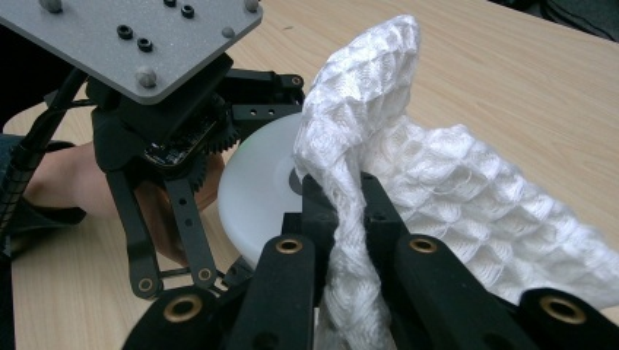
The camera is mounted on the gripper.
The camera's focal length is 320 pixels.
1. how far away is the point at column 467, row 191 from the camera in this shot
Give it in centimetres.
11.8 centimetres
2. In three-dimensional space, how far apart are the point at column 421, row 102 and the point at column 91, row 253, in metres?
0.333 metres
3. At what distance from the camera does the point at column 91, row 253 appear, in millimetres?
267 millimetres
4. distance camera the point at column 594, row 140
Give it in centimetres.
26.5 centimetres
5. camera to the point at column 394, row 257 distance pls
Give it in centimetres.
7.0 centimetres
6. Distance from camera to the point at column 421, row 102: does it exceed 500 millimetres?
no
